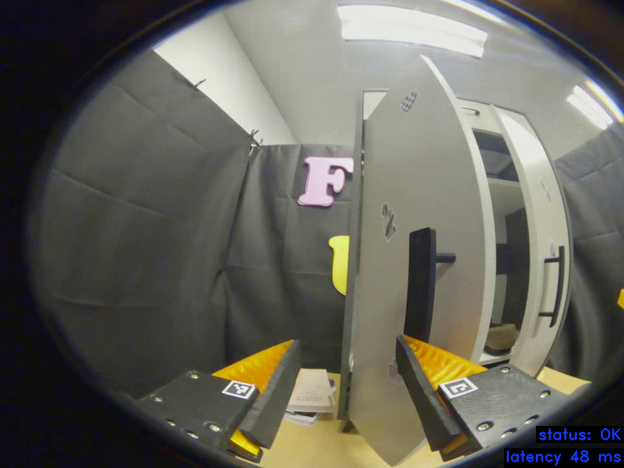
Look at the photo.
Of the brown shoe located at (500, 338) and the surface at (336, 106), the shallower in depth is the brown shoe located at (500, 338).
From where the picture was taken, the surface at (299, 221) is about 113.6 cm away.
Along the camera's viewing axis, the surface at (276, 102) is 213.1 cm out.
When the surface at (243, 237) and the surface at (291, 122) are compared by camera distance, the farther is the surface at (291, 122).
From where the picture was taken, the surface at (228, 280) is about 103.3 cm away.
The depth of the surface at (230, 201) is 111.5 cm.
